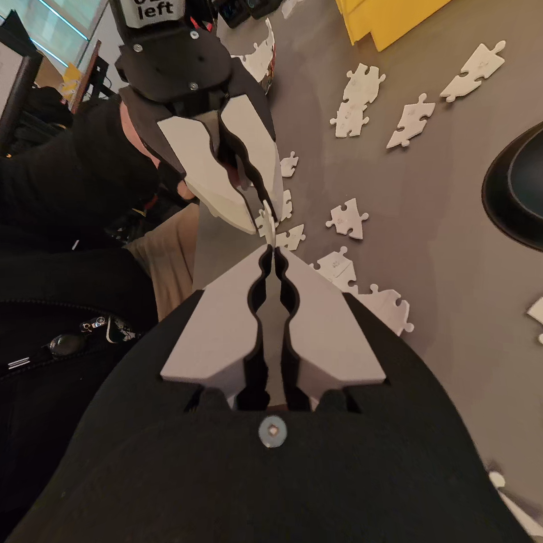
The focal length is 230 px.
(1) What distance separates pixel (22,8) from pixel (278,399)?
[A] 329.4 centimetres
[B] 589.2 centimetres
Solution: B
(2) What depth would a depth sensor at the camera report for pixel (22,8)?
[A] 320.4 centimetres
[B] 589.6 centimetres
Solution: A
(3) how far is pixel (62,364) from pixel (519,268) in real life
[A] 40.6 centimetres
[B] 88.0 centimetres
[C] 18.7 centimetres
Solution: A
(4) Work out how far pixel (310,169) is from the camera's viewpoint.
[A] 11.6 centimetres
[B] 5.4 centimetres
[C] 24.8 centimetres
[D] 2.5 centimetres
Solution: C
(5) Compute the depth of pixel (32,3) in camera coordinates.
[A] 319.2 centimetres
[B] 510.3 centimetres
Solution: A
